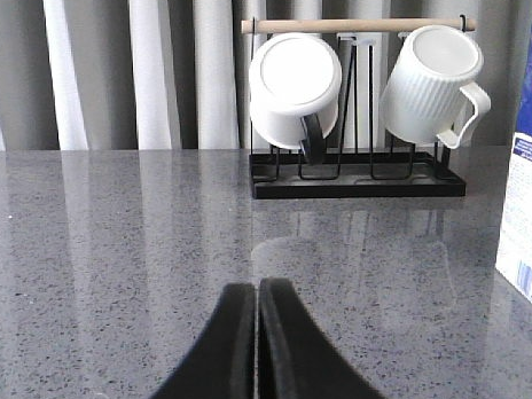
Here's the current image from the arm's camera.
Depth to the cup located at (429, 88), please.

52.7 cm.

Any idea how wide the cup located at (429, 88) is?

9.6 cm.

